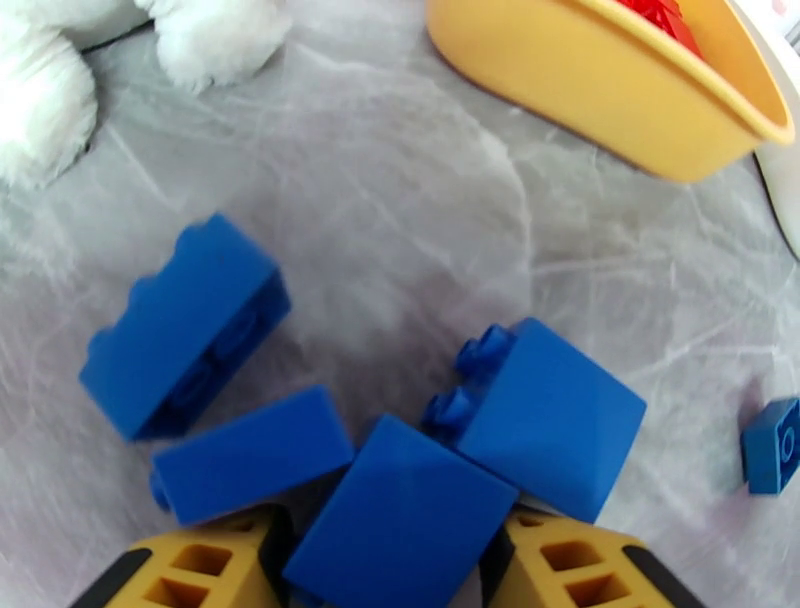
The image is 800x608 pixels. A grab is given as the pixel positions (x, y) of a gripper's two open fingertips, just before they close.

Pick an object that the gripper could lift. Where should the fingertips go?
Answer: [[91, 429], [304, 222]]

